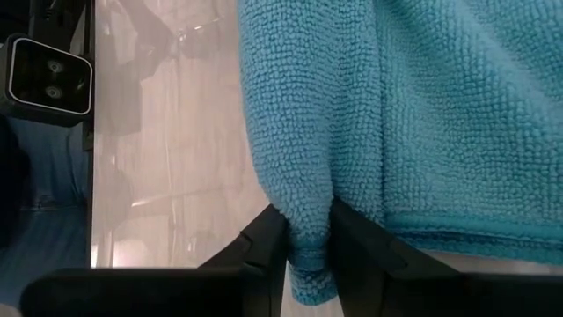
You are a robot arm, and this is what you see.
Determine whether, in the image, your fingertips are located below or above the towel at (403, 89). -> The fingertips appear below the towel at (403, 89) in the image.
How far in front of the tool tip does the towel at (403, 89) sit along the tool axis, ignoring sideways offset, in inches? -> Looks like 0.3 in.
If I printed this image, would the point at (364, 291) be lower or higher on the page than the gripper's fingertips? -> The point at (364, 291) is lower in the image.
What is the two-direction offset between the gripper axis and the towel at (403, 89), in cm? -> To center the towel at (403, 89) on the tool axis, the gripper moves 3.3 cm right and 4.3 cm up.
